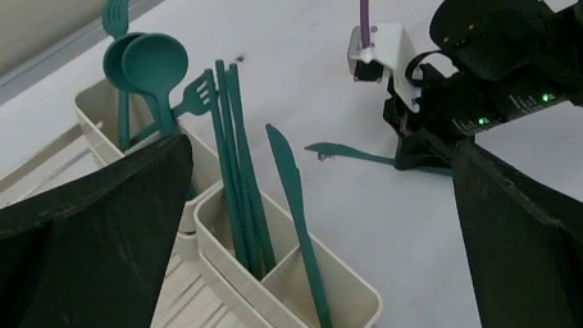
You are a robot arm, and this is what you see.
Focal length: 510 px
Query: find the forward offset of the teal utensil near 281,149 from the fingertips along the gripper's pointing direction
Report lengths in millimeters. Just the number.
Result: 78
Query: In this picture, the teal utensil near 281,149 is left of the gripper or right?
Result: left
